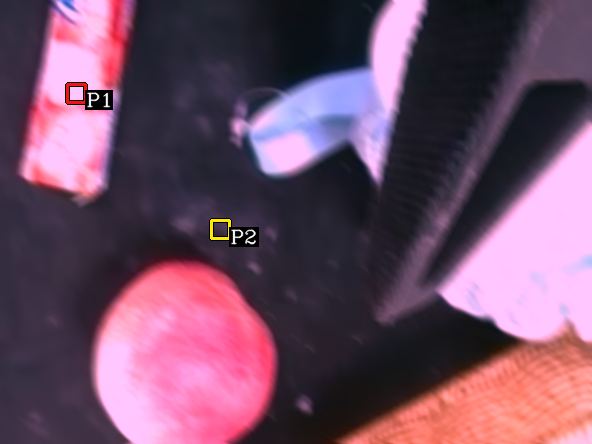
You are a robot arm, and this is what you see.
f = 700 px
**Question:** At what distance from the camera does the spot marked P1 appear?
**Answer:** 9.6 inches.

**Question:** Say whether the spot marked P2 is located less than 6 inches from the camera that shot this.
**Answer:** Nope.

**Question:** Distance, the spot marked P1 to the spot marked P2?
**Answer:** 3.0 inches.

